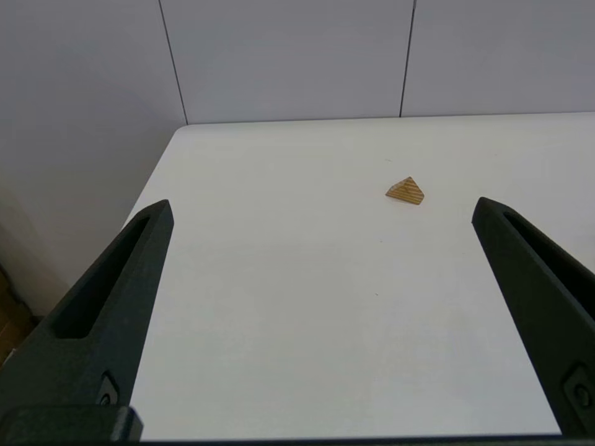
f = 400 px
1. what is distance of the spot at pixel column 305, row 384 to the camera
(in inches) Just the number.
13.4
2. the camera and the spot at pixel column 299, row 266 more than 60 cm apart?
No
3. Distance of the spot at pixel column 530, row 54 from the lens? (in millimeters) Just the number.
659
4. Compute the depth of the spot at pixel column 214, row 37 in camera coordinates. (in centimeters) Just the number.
64.1
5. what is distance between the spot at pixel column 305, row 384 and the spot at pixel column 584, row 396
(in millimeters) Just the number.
290
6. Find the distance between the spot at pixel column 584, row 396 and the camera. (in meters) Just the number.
0.074
